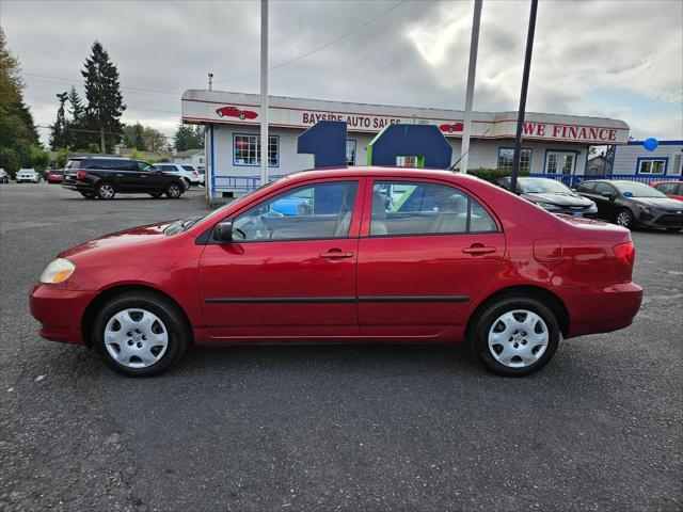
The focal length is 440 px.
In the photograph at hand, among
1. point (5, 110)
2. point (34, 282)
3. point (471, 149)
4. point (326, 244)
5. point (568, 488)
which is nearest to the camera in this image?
point (568, 488)

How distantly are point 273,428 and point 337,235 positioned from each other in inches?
54.1

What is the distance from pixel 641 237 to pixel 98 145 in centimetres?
7407

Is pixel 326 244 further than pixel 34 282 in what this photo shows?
No

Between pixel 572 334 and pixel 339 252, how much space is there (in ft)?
6.29

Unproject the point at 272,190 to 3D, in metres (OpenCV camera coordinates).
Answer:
(-0.52, -0.49, 3.30)

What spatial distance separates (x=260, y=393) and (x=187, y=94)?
16.6 m

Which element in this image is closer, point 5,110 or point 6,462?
point 6,462

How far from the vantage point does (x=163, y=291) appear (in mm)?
3148

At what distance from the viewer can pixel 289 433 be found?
262 cm

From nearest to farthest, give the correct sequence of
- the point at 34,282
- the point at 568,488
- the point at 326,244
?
the point at 568,488 → the point at 326,244 → the point at 34,282

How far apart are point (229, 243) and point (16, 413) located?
169 cm

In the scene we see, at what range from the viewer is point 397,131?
9.09 meters

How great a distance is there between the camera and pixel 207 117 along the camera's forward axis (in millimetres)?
17422

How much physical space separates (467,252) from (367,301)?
812mm

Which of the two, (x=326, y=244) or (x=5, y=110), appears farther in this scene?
(x=5, y=110)

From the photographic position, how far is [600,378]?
134 inches

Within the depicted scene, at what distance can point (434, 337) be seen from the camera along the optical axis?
3.37 m

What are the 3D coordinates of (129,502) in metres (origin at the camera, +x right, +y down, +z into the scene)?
(-0.99, 1.16, 2.06)

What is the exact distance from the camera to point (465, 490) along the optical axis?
7.17ft

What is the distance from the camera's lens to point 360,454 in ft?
8.01

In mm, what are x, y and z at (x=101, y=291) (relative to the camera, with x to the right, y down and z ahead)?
(-1714, 256, 3146)

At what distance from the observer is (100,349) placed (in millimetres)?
3211
